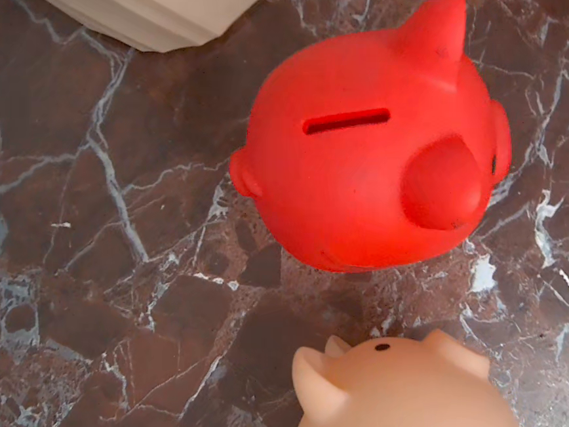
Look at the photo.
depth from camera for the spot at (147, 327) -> 27.1 centimeters
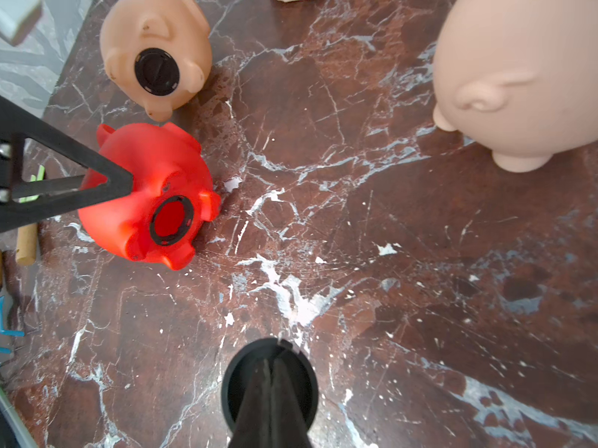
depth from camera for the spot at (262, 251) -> 22.8 centimeters
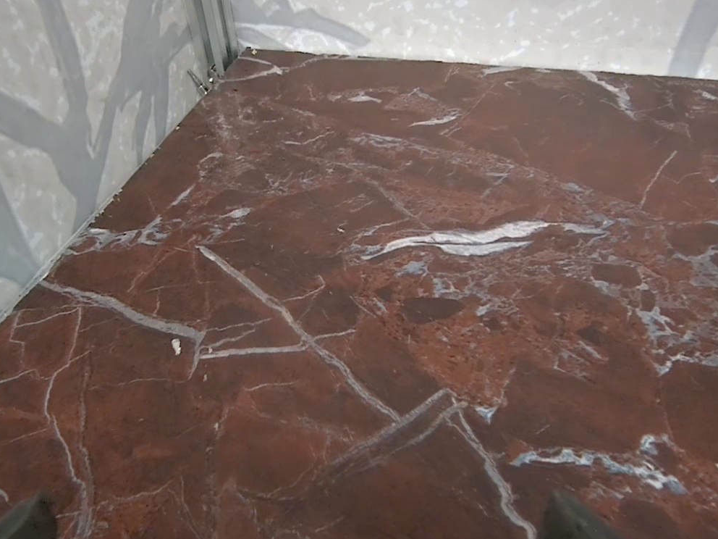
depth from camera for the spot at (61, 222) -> 33.3 centimeters
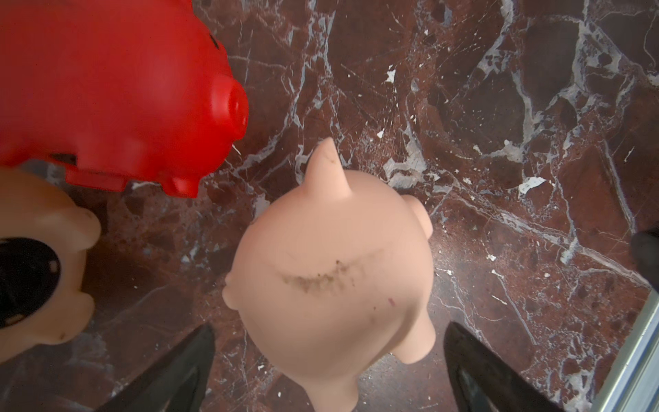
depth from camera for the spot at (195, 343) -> 8.3 centimeters
